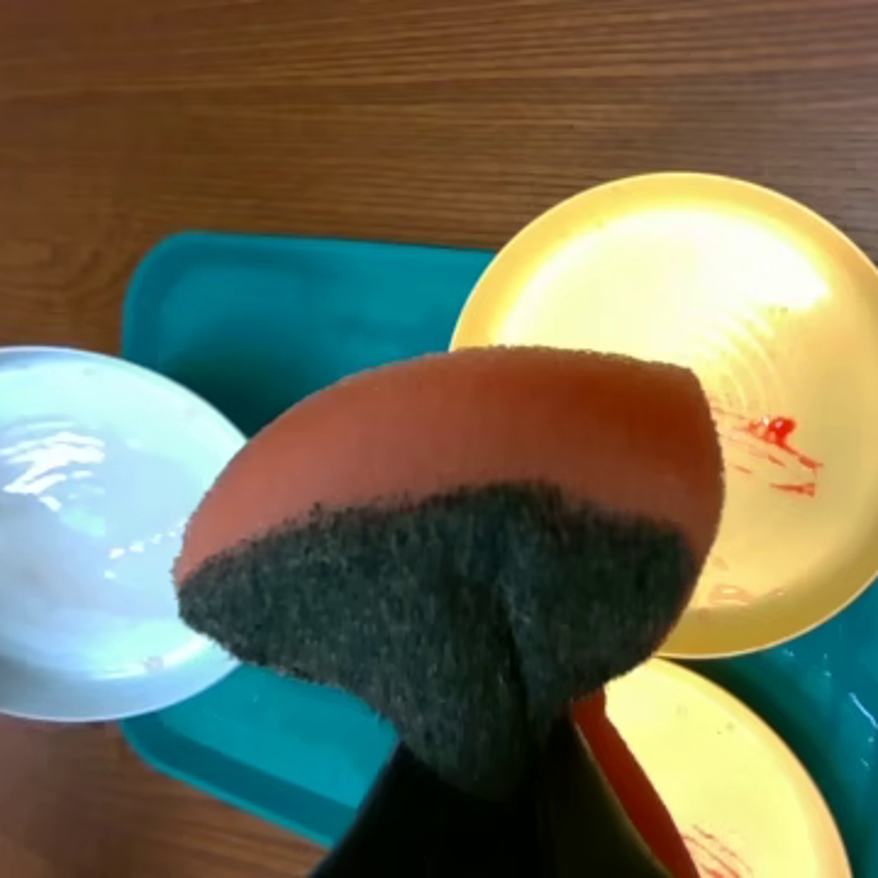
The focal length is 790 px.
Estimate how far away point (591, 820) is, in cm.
6.2
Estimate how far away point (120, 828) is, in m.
0.489
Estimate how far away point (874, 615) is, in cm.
30.0
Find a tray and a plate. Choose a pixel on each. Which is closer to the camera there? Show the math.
Tray: at (264, 315), depth ~ 40.9 cm
Plate: at (681, 269), depth ~ 30.1 cm
Comparison: 30.1 < 40.9
Closer to the camera: plate
